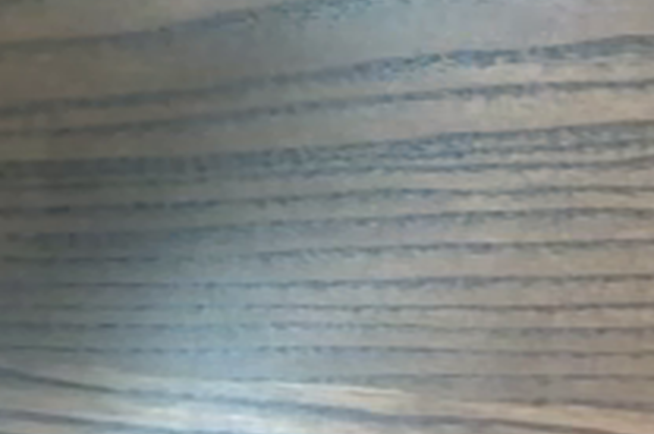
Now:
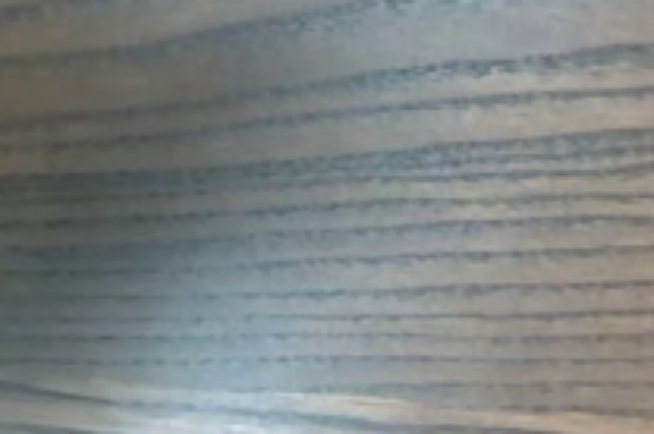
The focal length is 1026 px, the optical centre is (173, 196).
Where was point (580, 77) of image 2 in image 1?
[584, 68]
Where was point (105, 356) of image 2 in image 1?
[103, 344]
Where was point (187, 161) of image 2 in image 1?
[188, 149]
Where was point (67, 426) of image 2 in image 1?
[65, 413]
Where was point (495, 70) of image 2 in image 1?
[499, 61]
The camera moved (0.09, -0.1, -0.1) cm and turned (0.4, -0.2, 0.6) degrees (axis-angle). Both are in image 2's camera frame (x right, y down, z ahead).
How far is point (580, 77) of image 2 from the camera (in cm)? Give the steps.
Same point in image 1: (584, 68)
Lens distortion: small
Without the rotation = (584, 68) rotated by (-0.4, 0.2, -0.6) degrees = (586, 71)
Parallax in x = 586 - 580 = 6 px, too small to triangulate
Depth by eye ≈ 20.7 cm
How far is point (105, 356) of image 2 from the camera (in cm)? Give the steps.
Same point in image 1: (103, 344)
Lens distortion: small
Without the rotation = (103, 344) rotated by (-0.4, 0.2, -0.6) degrees = (108, 352)
Parallax in y = 352 - 356 = -4 px, too small to triangulate
Depth by eye ≈ 22.4 cm
